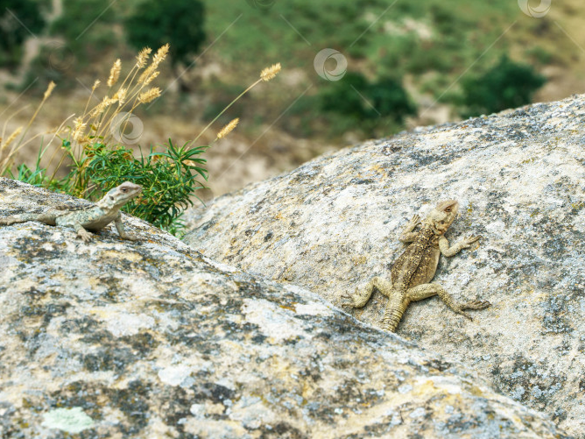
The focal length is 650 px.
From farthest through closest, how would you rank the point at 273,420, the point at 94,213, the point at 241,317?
the point at 94,213
the point at 241,317
the point at 273,420

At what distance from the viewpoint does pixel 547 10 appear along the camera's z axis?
42755 millimetres

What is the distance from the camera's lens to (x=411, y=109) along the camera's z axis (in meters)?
33.1

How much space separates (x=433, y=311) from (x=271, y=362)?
2418 mm

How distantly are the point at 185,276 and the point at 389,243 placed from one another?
2598 millimetres

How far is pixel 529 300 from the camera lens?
5603 millimetres

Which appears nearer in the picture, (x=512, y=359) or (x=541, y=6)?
(x=512, y=359)

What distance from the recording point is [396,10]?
43.2m

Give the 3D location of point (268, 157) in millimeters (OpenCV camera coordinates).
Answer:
(-1193, -3094, 32484)

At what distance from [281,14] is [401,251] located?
1509 inches

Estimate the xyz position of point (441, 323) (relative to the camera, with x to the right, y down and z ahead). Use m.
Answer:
(1.34, 0.93, 5.79)

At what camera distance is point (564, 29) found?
41.0 m

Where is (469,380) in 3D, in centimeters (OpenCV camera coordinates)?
(111, 101, 406)

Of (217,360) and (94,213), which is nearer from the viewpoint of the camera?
(217,360)

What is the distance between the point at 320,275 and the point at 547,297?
84.8 inches

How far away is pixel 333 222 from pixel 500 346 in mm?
2321

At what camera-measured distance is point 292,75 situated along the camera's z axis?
129ft

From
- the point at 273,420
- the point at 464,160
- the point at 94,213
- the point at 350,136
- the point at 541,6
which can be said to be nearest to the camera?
the point at 273,420

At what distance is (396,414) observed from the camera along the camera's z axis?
3.73m

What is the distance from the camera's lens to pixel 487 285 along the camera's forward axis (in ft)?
19.3

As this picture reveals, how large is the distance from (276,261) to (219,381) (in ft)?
10.0

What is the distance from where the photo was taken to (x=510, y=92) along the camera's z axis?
3039 cm

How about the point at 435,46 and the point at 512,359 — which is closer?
the point at 512,359
